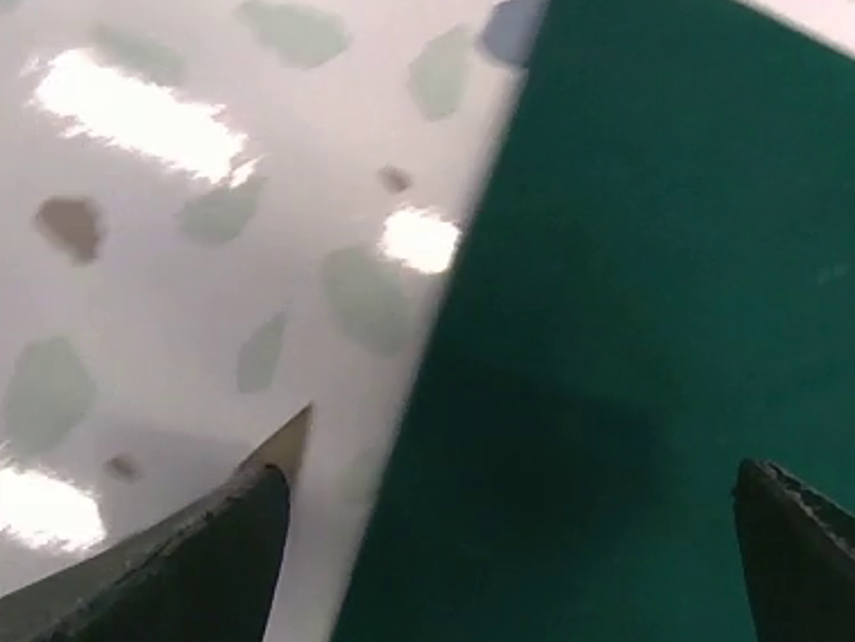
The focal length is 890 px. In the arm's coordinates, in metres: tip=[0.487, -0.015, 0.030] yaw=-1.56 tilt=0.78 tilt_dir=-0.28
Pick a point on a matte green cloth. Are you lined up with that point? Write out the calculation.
Matte green cloth: at (740, 248)
Going straight down, the gripper lands at: (493, 454)
Gap right in the picture ≈ 0.049 m
Gap up in the picture ≈ 0.038 m
Picture right, in the arm's axes = (cos(yaw), sin(yaw)) = (cos(-1.56), sin(-1.56)) = (0.011, -1.000)
Picture up, in the arm's axes = (-sin(yaw), cos(yaw)) = (1.000, 0.011)
Move = gap right · picture right + gap up · picture up = 0.049 · (0.011, -1.000) + 0.038 · (1.000, 0.011) = (0.039, -0.049) m
Goal = tip + move = (0.487, -0.015) + (0.039, -0.049) = (0.526, -0.064) m
Length of the move = √(0.039² + (-0.049)²) = 0.063 m
Lined up (within 0.02 m)? 0.063 ≥ 0.02, so no
